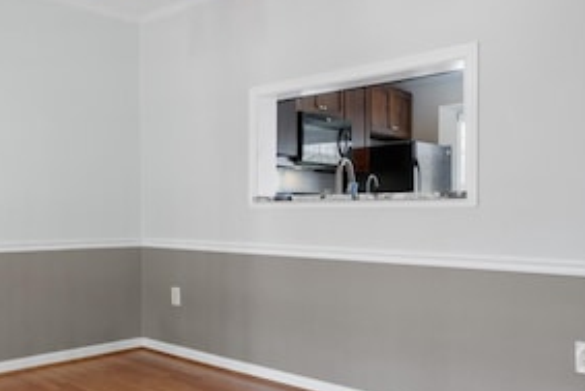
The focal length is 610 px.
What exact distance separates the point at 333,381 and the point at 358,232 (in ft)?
2.73

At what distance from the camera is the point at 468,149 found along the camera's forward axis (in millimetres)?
3041

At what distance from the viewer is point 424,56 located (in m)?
3.14

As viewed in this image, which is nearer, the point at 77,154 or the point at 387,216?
the point at 387,216

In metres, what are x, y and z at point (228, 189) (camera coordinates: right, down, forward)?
(-0.44, -0.04, 3.94)

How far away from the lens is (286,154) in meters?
4.09

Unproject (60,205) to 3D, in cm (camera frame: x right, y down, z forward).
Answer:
(-158, 7, 392)

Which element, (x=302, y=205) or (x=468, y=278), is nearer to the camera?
(x=468, y=278)

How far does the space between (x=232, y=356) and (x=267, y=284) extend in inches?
22.2

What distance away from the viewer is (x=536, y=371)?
2.81 metres

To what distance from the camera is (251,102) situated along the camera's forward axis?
3815 millimetres

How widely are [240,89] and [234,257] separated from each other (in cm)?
107

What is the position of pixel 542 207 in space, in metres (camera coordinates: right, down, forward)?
(1.04, 0.06, 2.83)

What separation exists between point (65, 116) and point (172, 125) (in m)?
0.76

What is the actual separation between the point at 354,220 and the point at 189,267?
134 cm

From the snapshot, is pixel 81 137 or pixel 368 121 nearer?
pixel 81 137

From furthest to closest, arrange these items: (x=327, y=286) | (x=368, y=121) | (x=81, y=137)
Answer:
(x=368, y=121) → (x=81, y=137) → (x=327, y=286)

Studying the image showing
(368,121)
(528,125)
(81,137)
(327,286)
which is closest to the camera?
(528,125)

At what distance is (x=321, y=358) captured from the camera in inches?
136

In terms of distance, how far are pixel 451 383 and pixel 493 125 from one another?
1.22 m

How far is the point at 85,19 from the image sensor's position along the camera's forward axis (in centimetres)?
412

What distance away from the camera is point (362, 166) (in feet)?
13.9

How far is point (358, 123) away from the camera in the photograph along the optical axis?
4844 mm
